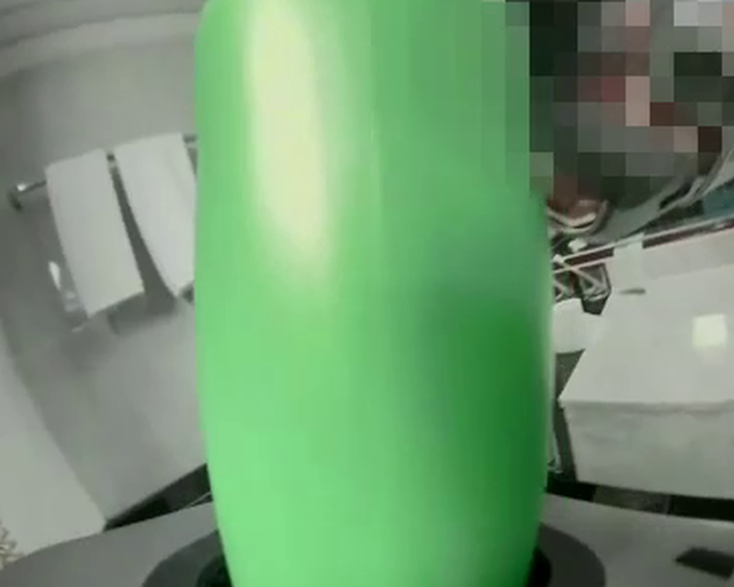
How far into the scene is the point at (570, 475), counting from the camera?
Options: 1354 millimeters | 818 millimeters | 2243 millimeters | 494 millimeters
494 millimeters
How far away from the viewer does the point at (261, 99) sit?
Options: 96 millimeters | 46 millimeters
46 millimeters
Please give distance of the point at (339, 433) from the point at (155, 367).
Options: 732 millimeters | 461 millimeters
732 millimeters
Along the camera's viewing axis, how much farther is the point at (177, 145) than the point at (576, 385)?
Options: 212 millimeters | 150 millimeters
150 millimeters
Along the viewing direction, how far away is the point at (155, 367)?
Options: 582 millimeters | 844 millimeters | 277 millimeters | 402 millimeters
582 millimeters
What depth would a depth sensor at the camera report for the point at (301, 235)?
Options: 20 millimeters | 42 millimeters | 61 millimeters | 29 millimeters
42 millimeters
